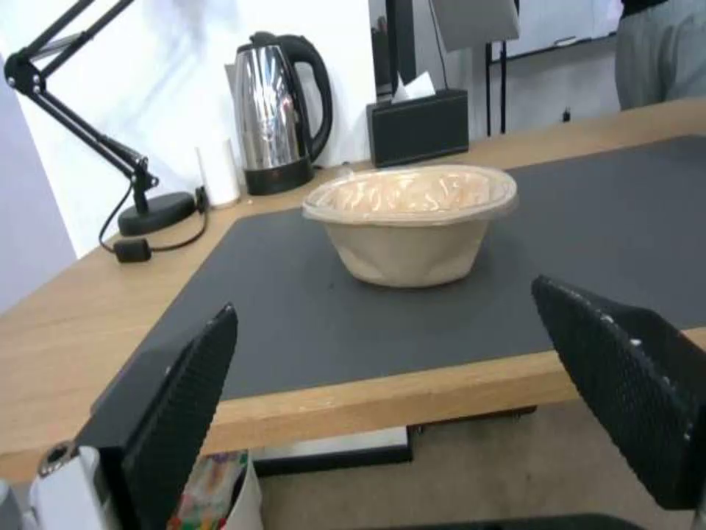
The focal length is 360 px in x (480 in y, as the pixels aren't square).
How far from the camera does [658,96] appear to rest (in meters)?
1.093

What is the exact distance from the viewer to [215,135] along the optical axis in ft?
2.836

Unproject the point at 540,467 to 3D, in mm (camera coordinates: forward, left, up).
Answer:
(1151, -610, -491)

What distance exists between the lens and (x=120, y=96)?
0.838 m

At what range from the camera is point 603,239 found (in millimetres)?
360

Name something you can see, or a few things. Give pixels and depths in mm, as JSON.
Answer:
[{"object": "shallow beige paper bowl", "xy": [409, 221], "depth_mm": 266}]

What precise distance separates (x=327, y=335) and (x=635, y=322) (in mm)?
227

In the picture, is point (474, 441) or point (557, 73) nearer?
point (474, 441)

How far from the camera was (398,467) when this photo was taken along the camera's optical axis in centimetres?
123.2

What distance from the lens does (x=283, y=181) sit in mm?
736

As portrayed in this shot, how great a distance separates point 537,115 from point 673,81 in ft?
5.470

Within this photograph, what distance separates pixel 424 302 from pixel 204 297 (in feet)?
0.781

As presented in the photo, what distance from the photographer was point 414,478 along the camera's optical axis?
118.9cm

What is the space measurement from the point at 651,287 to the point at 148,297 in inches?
19.75

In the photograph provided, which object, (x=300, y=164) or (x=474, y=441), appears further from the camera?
(x=474, y=441)

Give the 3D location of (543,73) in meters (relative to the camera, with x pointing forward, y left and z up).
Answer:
(2.523, -1.357, 1.027)

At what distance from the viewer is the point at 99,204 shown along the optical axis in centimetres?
90.8

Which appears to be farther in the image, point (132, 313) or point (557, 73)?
point (557, 73)
